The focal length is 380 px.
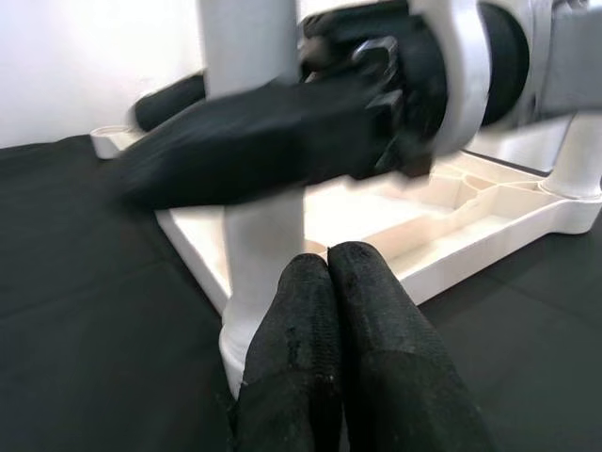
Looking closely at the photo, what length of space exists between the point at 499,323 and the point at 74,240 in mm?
350

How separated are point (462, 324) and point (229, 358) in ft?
0.51

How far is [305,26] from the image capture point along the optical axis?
126mm

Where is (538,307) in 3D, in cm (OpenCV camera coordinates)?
(16.2, 5.7, 26.1)

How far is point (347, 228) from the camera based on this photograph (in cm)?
35.0

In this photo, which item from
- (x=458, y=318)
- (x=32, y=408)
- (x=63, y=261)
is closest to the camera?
(x=32, y=408)

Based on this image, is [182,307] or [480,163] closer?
[182,307]

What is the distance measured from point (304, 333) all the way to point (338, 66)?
86 mm

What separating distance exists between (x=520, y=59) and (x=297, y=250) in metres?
0.11

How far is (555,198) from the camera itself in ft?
1.12

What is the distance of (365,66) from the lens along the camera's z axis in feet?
0.36

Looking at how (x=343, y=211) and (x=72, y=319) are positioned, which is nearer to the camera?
(x=72, y=319)

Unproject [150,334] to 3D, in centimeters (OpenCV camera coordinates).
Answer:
(-9.7, 7.0, 23.9)

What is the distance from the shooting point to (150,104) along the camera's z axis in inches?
6.28

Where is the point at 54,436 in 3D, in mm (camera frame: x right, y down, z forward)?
(-123, 104, 185)

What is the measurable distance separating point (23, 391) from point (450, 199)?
1.188ft

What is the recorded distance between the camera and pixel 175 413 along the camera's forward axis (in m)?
0.19

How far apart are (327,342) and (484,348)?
0.679 feet

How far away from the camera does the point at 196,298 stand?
26.8 cm

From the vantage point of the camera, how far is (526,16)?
4.92 inches

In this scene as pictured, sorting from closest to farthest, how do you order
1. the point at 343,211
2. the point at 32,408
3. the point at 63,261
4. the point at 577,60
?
the point at 577,60 → the point at 32,408 → the point at 63,261 → the point at 343,211

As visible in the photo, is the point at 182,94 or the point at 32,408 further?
the point at 32,408

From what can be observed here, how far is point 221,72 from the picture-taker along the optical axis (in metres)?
0.12
